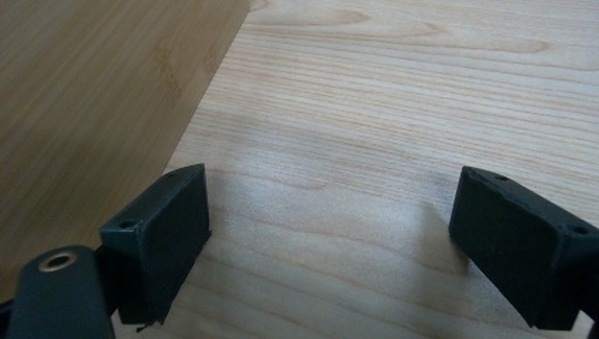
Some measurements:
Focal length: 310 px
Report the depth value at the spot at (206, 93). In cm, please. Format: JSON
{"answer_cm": 12.8}
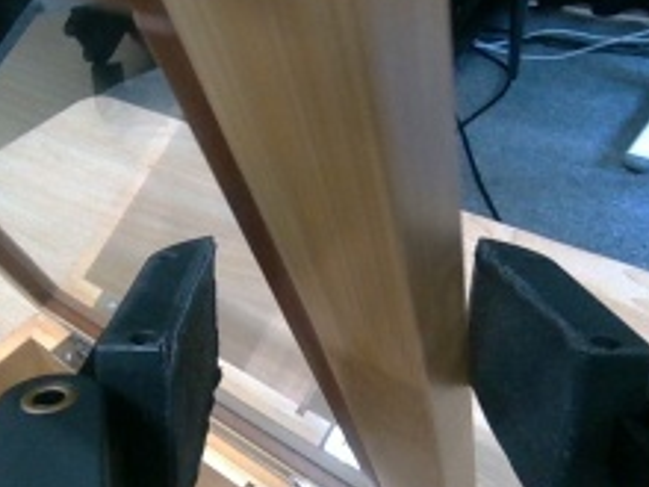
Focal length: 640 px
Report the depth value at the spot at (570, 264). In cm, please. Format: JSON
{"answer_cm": 40.8}
